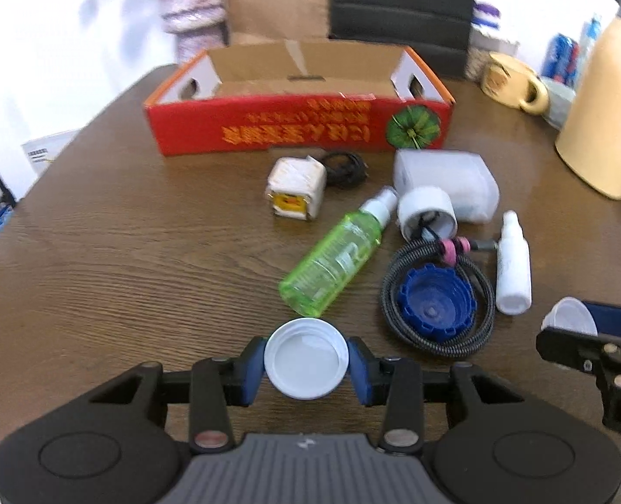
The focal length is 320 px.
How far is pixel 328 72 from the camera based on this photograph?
0.471m

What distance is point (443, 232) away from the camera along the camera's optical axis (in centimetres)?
24.1

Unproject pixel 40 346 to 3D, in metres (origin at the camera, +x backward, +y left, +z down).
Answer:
(-0.197, 0.233, 0.078)

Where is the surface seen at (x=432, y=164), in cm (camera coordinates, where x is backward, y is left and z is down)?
(-26.1, -10.5, -7.6)

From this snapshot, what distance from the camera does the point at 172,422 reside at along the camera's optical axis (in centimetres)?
16.9

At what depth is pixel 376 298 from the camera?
0.740 ft

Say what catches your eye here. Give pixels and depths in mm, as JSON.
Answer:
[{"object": "green bottle", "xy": [331, 264], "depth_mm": 207}, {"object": "blue cap", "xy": [435, 305], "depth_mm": 207}, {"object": "red box", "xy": [297, 123], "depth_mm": 314}, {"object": "brown wood-grain table", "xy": [136, 245], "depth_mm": 263}]

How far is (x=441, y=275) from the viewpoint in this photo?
214 millimetres

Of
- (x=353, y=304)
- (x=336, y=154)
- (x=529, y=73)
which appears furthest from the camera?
(x=529, y=73)

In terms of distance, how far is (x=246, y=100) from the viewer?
29.2 centimetres

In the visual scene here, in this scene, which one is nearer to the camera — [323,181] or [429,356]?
[429,356]

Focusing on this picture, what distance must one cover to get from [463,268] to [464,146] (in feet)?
0.687

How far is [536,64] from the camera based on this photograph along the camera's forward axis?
1.742 feet

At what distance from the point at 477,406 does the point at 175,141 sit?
36.7 cm

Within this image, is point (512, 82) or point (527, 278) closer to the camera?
point (527, 278)

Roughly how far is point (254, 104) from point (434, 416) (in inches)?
12.09

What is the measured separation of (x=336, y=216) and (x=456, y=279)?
0.116 meters

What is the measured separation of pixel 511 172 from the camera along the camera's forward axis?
32.7 centimetres
